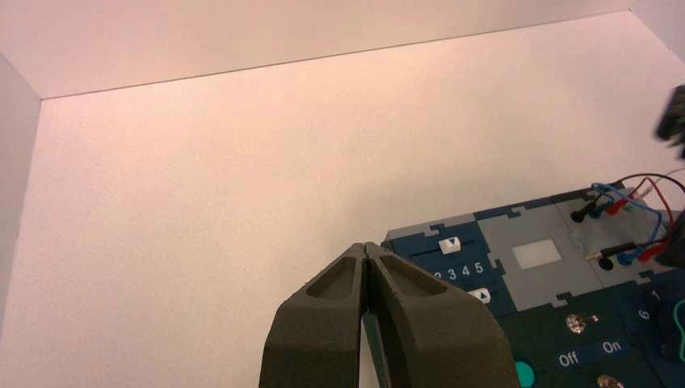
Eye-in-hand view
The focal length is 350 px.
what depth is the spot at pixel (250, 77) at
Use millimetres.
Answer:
578 millimetres, roughly.
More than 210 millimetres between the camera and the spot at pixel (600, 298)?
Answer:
Yes.
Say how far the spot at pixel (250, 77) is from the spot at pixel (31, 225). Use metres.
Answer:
Estimated: 0.364 metres.
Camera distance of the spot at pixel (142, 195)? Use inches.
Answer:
Around 18.3 inches.
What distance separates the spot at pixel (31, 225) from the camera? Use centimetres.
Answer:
Maybe 43.7 centimetres.
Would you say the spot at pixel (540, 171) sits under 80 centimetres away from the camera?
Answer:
Yes.
